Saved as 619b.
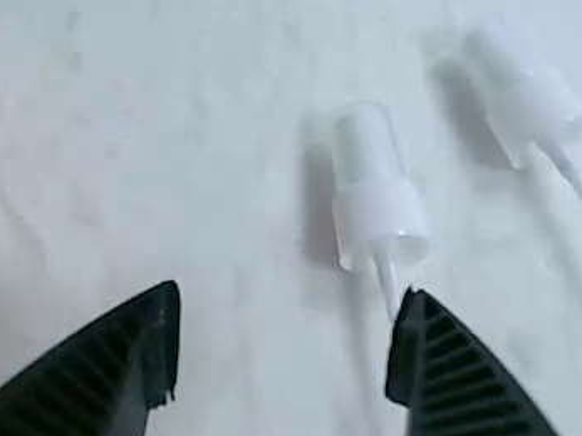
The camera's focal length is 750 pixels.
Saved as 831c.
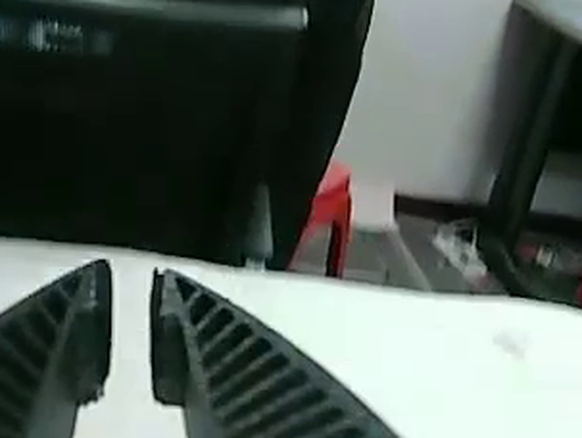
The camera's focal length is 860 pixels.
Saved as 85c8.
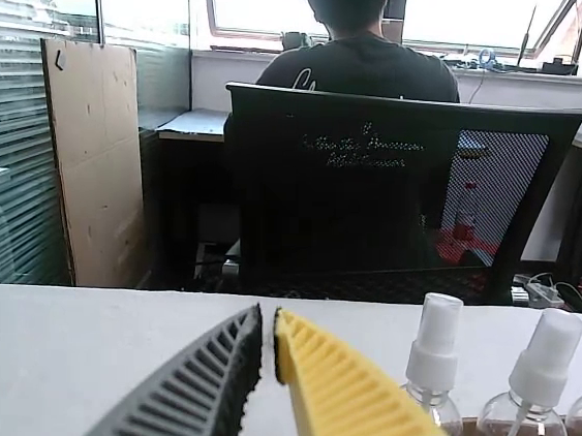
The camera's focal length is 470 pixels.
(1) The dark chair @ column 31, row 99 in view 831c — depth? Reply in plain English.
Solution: Seen from the camera, the dark chair @ column 31, row 99 in view 831c lies at a depth of 77.2 centimetres.
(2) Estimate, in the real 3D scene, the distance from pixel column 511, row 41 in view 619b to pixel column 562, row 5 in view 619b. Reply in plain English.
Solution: The estimated distance from pixel column 562, row 5 in view 619b to pixel column 511, row 41 in view 619b is 4.2 centimetres.
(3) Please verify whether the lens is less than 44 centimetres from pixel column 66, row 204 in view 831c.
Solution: no
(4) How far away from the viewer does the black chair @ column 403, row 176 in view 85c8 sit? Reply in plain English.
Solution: The distance between the lens and the black chair @ column 403, row 176 in view 85c8 is 67.0 centimetres.
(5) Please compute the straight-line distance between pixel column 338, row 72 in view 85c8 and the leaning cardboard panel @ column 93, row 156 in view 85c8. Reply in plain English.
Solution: The distance from pixel column 338, row 72 in view 85c8 to the leaning cardboard panel @ column 93, row 156 in view 85c8 is 62.6 centimetres.
